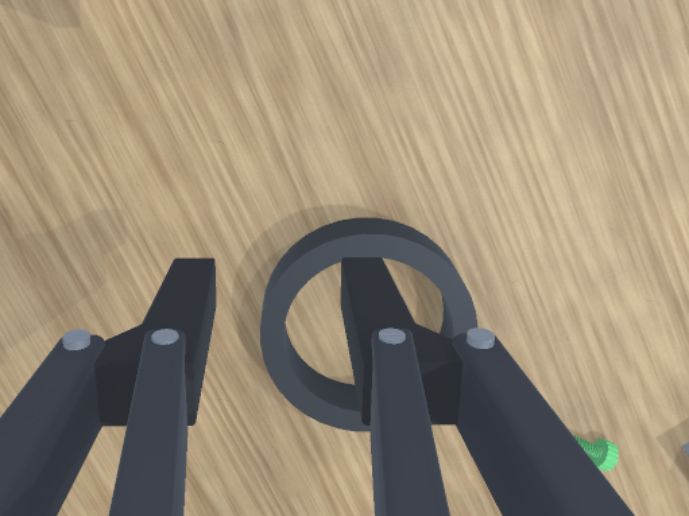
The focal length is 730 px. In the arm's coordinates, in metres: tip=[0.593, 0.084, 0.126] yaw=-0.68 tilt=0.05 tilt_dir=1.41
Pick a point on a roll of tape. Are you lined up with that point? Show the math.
Roll of tape: at (320, 255)
Going straight down, the gripper lands at: (287, 138)
Gap right in the picture ≈ 0.015 m
Gap up in the picture ≈ -0.047 m
Picture right, in the arm's axes = (cos(yaw), sin(yaw)) = (cos(-0.68), sin(-0.68)) = (0.778, -0.629)
Picture up, in the arm's axes = (-sin(yaw), cos(yaw)) = (0.629, 0.778)
Move = gap right × picture right + gap up × picture up = 0.015 × (0.778, -0.629) + (-0.047) × (0.629, 0.778) = (-0.018, -0.046) m
Goal = tip + move = (0.593, 0.084) + (-0.018, -0.046) = (0.575, 0.038) m
Distance to move = √((-0.018)² + (-0.046)²) = 0.049 m
Lined up (within 0.02 m)? 0.049 ≥ 0.02, so no
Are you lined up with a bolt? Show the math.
Bolt: at (600, 453)
Going straight down, the gripper lands at: (287, 138)
Gap right in the picture ≈ 0.153 m
Gap up in the picture ≈ -0.154 m
Picture right, in the arm's axes = (cos(yaw), sin(yaw)) = (cos(-0.68), sin(-0.68)) = (0.778, -0.629)
Picture up, in the arm's axes = (-sin(yaw), cos(yaw)) = (0.629, 0.778)
Move = gap right × picture right + gap up × picture up = 0.153 × (0.778, -0.629) + (-0.154) × (0.629, 0.778) = (0.022, -0.216) m
Goal = tip + move = (0.593, 0.084) + (0.022, -0.216) = (0.615, -0.132) m
Distance to move = √(0.022² + (-0.216)²) = 0.217 m
Lined up (within 0.02 m)? 0.217 ≥ 0.02, so no
